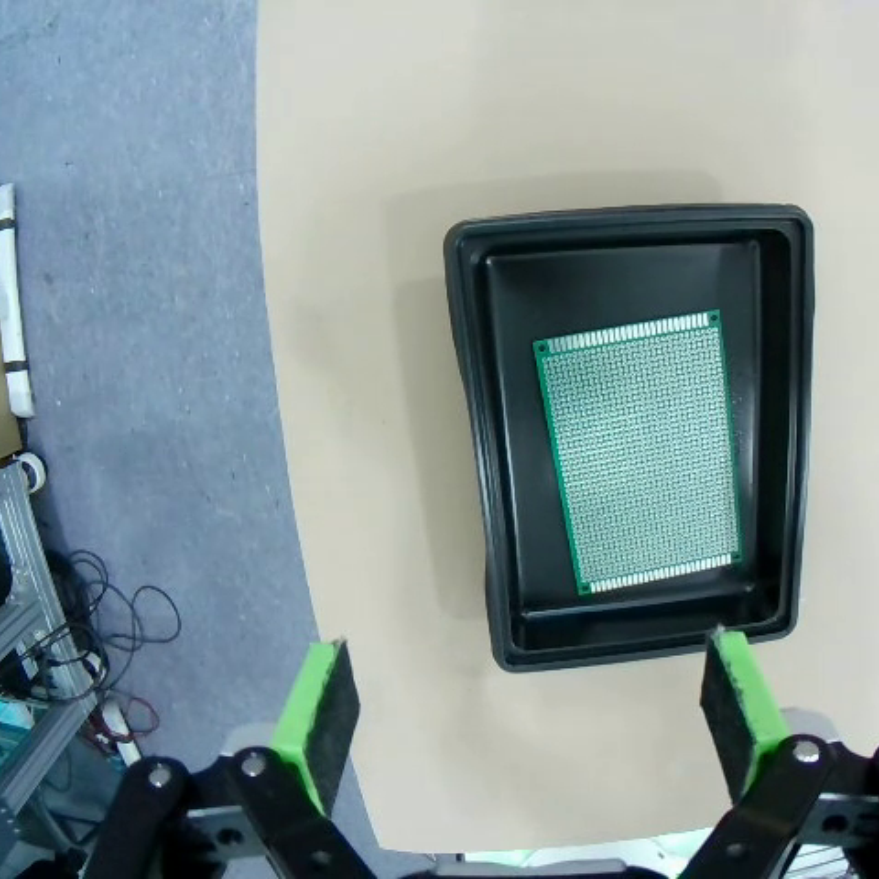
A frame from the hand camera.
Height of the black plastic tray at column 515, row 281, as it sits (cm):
3
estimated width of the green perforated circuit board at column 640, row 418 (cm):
8
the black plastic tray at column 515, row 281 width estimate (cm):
13
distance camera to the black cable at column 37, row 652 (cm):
108
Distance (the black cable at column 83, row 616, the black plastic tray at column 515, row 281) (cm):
152
